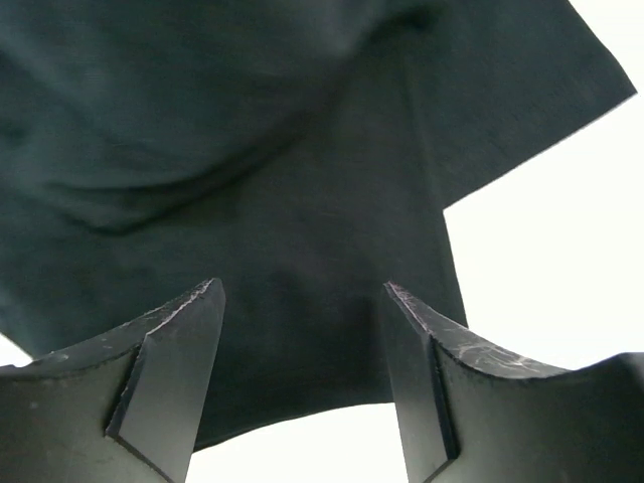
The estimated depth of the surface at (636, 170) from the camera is 163 millimeters.
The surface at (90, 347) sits 85 millimeters from the camera.
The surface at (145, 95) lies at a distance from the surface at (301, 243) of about 82 millimeters.
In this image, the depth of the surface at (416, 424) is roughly 96 millimeters.
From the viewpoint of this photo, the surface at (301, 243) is 164 millimeters away.
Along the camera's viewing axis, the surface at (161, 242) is 167 millimeters out.
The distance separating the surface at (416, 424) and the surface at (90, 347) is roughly 77 millimeters.
